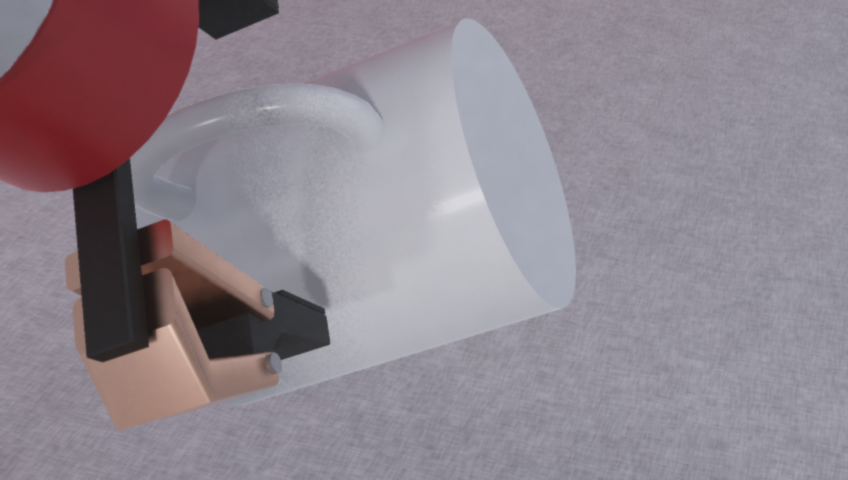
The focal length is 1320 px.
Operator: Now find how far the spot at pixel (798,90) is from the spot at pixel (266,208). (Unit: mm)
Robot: 2236
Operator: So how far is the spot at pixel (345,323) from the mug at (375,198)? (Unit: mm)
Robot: 38
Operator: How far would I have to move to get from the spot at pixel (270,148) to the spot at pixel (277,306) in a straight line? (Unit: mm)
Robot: 66
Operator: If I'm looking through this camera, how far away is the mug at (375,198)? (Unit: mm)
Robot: 334
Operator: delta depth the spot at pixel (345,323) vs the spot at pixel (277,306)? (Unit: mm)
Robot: 53
